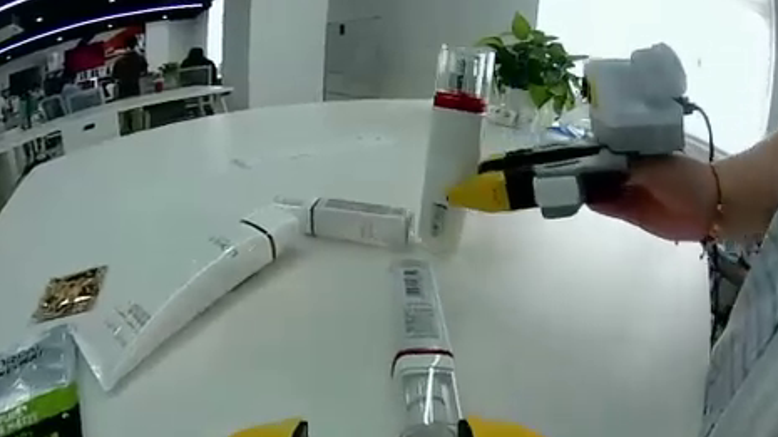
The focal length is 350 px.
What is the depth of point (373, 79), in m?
2.959
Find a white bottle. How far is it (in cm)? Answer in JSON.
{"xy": [464, 74], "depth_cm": 21.4}
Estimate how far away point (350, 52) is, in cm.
301.4
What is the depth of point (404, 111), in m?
1.013
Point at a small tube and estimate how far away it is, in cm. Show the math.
Location: (422, 364)
Opposite edges: (394, 359), (452, 355)
Span in the image = √((452 − 394)² + (359 − 355)²) = 58 px
Real span ≈ 2.7 cm
Distance = focal length × real span ÷ span in the image = 350 × 2.7 ÷ 58 = 16.3 cm
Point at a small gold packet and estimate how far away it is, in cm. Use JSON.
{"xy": [77, 288], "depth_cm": 20.6}
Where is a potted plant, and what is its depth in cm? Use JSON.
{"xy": [534, 66], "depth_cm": 86.7}
